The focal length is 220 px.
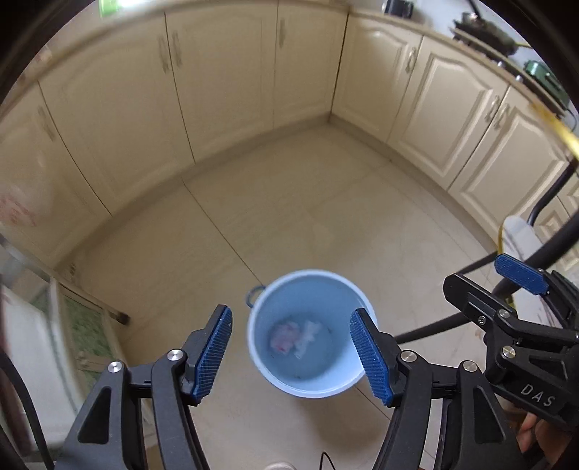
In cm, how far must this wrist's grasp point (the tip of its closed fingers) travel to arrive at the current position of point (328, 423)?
41.5

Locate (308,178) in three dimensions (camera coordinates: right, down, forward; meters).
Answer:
(0.057, -0.237, 0.681)

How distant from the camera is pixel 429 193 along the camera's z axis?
2.353 ft

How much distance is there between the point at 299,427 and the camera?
377mm

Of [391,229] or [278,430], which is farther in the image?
[391,229]

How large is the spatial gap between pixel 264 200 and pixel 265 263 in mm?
196

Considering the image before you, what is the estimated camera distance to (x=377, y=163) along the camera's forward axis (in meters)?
0.760

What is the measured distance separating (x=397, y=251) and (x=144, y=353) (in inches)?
27.23

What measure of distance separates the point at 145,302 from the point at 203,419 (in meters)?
0.302

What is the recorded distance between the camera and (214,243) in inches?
21.86

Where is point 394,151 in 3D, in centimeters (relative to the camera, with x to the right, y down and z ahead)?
(40.4, -40.2, 75.5)

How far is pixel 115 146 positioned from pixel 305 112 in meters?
0.663

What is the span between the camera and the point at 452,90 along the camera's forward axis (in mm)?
430

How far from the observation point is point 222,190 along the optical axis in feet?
2.084

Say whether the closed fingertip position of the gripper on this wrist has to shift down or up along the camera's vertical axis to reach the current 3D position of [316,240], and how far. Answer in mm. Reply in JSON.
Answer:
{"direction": "up", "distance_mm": 71}

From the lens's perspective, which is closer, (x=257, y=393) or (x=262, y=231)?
(x=257, y=393)

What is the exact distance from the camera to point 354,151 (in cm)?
77.7

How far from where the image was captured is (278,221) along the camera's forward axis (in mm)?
597

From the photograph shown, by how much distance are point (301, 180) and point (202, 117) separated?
14.11 inches

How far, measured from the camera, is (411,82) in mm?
514

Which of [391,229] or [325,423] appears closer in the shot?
[325,423]

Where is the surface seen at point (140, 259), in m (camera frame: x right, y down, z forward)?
(-0.393, 0.010, 0.515)

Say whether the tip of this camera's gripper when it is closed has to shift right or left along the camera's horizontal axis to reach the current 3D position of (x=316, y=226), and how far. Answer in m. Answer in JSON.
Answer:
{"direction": "right", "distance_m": 0.070}

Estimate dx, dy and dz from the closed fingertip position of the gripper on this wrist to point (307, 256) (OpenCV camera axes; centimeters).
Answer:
(4.3, -3.3, 42.7)

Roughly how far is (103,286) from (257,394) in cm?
48.5
